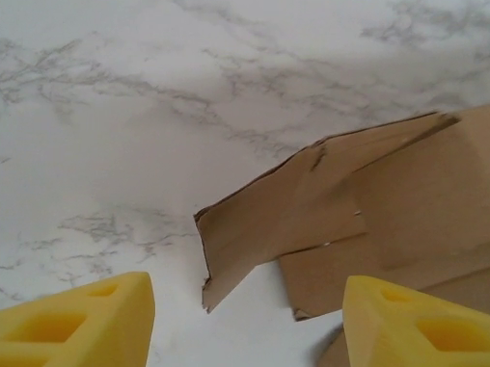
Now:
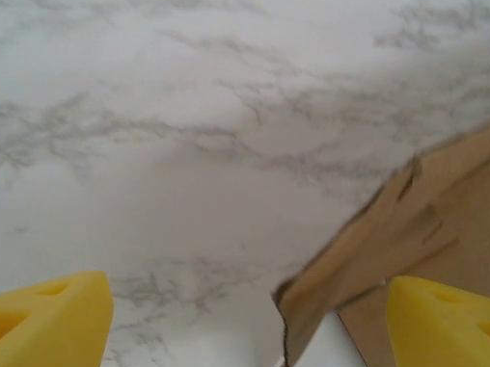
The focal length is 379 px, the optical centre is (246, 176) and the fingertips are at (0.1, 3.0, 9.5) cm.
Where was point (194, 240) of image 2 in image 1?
[154, 193]
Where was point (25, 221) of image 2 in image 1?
[8, 153]
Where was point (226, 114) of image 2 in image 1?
[204, 82]
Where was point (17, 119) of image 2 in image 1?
[12, 57]
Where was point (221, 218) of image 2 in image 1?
[181, 177]
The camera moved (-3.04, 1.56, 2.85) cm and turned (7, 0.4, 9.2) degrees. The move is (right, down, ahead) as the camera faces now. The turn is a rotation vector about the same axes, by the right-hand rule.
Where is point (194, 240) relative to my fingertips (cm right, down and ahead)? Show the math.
In image 1: (154, 193)
Lens distortion: small
Corrected for the turn = (154, 193) rotated by (-7, -0.4, -9.2) degrees = (157, 255)
Shift in x = 157 - 194 = -37 px
Pixels from centre = 157 - 246 = -89 px
Depth = (focal length * move right - pixels from centre * move ahead) / shift = (379 * (-3.04) - (-89) * 2.85) / (-37) = (-1152.16 - (-253.65)) / (-37) = -898.51 / (-37) = 24.3 cm
Right of the camera = (x - centre x) * depth / focal length = (194 - 246) * 24.3 / 379 = -3.3 cm
Down from the camera = (y - centre y) * depth / focal length = (240 - 176) * 24.3 / 379 = 4.1 cm
Offset = (right, down, depth) - fingertips = (-3.3, 4.1, 24.3) - (0.1, 3.0, 9.5) = (-3.4, 1.1, 14.8) cm
If I closed now, would that point be between the fingertips? no
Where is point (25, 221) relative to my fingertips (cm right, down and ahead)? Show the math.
In image 1: (8, 153)
Lens distortion: small
Corrected for the turn = (8, 153) rotated by (-7, -0.4, -9.2) degrees = (6, 238)
Shift in x = 6 - 25 = -19 px
Pixels from centre = 6 - 246 = -240 px
Depth = (focal length * move right - pixels from centre * move ahead) / shift = (379 * (-3.04) - (-240) * 2.85) / (-19) = (-1152.16 - (-684)) / (-19) = -468.16 / (-19) = 24.6 cm
Right of the camera: about -14.6 cm
Down from the camera: about 2.9 cm
Offset = (right, down, depth) - fingertips = (-14.6, 2.9, 24.6) - (0.1, 3.0, 9.5) = (-14.7, -0.1, 15.1) cm
If I closed now, would that point be between the fingertips? no
